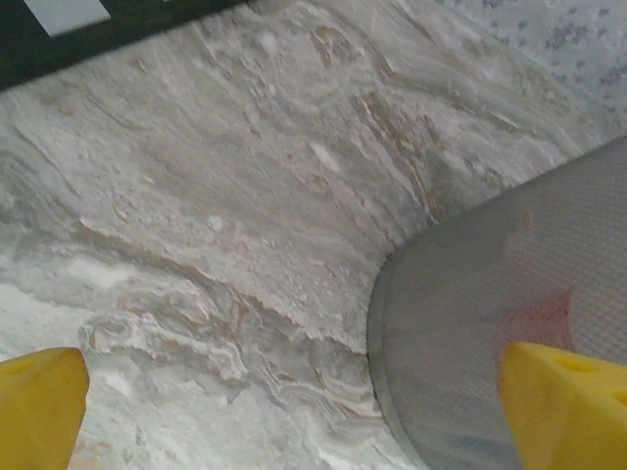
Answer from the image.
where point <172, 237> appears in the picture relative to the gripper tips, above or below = above
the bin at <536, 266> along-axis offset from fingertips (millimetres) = 117
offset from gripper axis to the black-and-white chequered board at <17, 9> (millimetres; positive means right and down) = [-155, -66]
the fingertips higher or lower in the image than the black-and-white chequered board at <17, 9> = lower
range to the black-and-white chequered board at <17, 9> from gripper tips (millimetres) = 261
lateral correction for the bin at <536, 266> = right
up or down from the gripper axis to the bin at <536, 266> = down
